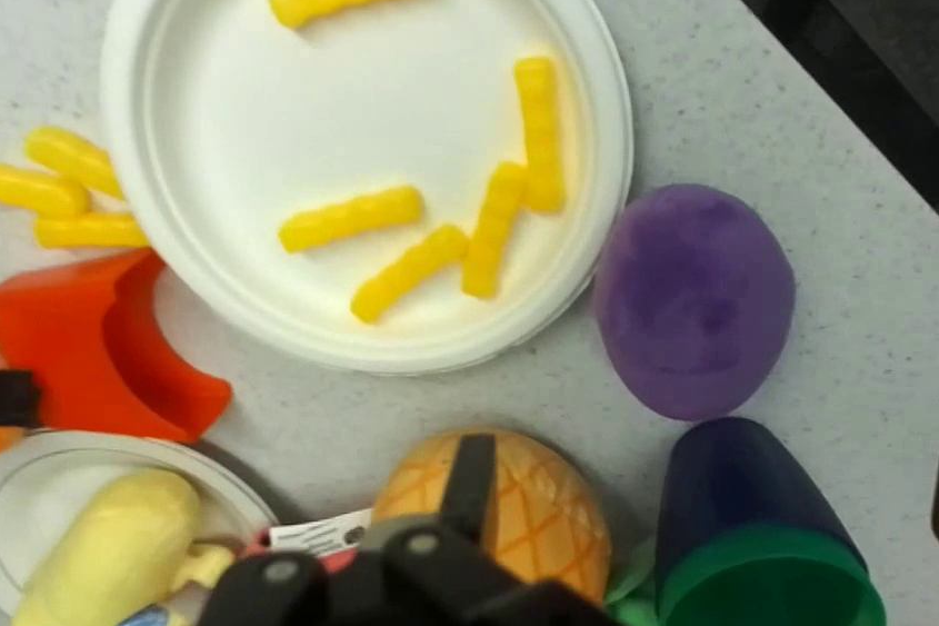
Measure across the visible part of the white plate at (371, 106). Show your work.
True size ~ 17.8 cm
Edge pixels: (113, 167), (631, 167)
Size in the image = 631 - 113 = 518 px
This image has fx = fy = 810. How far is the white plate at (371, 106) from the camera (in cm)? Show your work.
Distance from the camera = focal length * true size / size in the image = 810 * 17.8 / 518 = 27.8 cm
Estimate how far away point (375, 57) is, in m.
0.273
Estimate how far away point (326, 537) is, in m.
0.344
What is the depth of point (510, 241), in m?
0.302
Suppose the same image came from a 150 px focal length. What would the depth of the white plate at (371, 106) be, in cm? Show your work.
Distance from the camera = focal length * true size / size in the image = 150 * 17.8 / 518 = 5.2 cm
